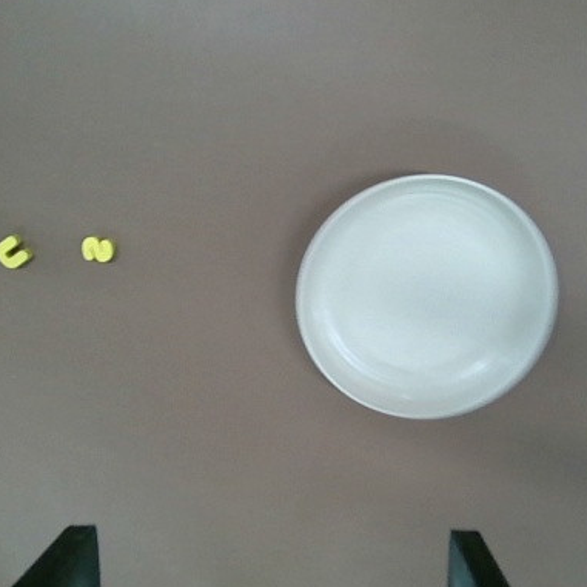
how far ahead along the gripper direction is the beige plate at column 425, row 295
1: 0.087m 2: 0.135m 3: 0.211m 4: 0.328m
4
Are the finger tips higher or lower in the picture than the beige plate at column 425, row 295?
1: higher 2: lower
2
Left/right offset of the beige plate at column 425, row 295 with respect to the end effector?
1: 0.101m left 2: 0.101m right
2
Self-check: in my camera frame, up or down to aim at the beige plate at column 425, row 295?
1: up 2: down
1
